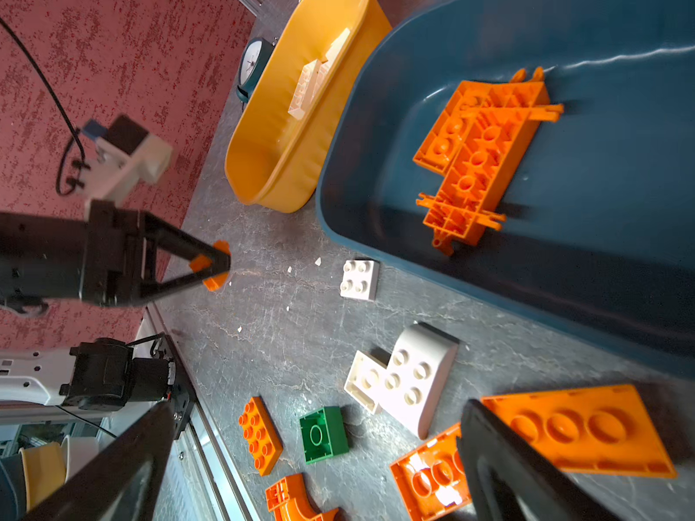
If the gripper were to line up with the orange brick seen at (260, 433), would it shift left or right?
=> left
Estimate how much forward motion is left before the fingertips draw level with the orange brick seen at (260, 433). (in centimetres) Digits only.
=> 12.6
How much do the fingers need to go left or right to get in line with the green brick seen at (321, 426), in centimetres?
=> 0.7 right
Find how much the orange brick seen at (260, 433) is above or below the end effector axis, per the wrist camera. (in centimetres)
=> 19.3 down
